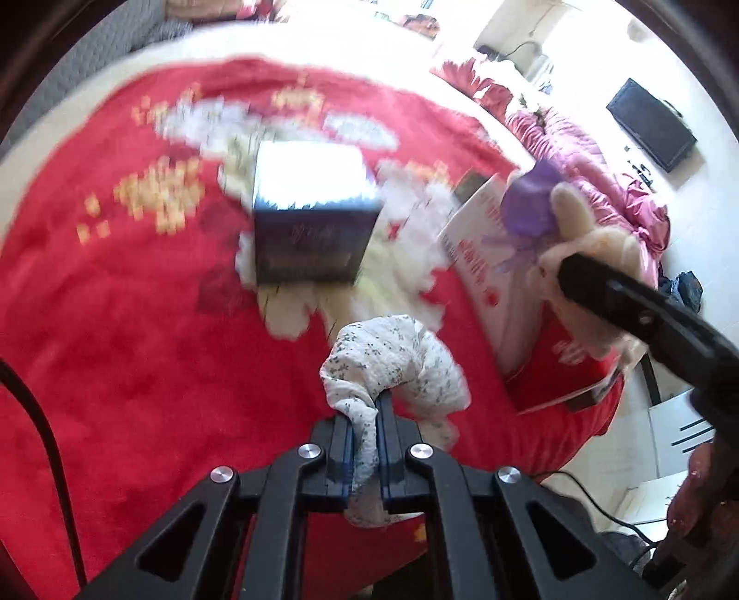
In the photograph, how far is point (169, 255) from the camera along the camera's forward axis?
163mm

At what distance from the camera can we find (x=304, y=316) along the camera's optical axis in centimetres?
19.1

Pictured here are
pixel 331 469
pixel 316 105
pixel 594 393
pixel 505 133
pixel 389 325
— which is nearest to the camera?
pixel 331 469

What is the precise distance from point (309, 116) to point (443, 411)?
0.41 meters

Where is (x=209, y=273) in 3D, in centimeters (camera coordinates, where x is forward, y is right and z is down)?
(17.4, -10.9, -3.4)

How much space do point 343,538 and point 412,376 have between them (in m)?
0.11

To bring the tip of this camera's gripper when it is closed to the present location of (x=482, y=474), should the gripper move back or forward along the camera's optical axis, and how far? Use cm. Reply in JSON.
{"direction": "back", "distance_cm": 6.2}

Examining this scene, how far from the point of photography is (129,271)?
14.3 centimetres

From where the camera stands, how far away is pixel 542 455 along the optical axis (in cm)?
21.7

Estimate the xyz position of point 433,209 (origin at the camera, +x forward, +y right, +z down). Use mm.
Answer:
(285, 72, -123)

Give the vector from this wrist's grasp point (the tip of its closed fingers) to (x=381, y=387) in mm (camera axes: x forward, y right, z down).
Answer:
(-18, 6, -9)

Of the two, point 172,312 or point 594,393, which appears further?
point 594,393

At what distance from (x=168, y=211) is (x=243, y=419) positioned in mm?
176

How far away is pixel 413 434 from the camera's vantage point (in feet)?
0.29

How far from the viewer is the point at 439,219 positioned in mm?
282

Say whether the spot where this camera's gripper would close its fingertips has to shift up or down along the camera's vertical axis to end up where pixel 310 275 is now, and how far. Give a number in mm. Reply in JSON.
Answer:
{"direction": "up", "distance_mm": 67}

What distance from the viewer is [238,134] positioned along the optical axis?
10.28 inches

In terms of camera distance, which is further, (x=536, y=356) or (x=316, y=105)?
(x=316, y=105)

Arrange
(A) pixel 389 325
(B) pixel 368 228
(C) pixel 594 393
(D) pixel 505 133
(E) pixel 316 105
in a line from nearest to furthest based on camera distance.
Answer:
(A) pixel 389 325, (B) pixel 368 228, (C) pixel 594 393, (E) pixel 316 105, (D) pixel 505 133

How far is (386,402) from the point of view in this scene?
0.11 metres

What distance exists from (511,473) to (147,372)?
0.18 metres

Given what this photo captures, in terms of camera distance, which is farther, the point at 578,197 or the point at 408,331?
the point at 408,331

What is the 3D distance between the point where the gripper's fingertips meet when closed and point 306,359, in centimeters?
6.1

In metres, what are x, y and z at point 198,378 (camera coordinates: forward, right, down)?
(0.142, -0.097, 0.032)

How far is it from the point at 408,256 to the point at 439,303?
0.05m

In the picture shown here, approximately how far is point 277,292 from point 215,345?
0.06 metres

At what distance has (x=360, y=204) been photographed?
0.530ft
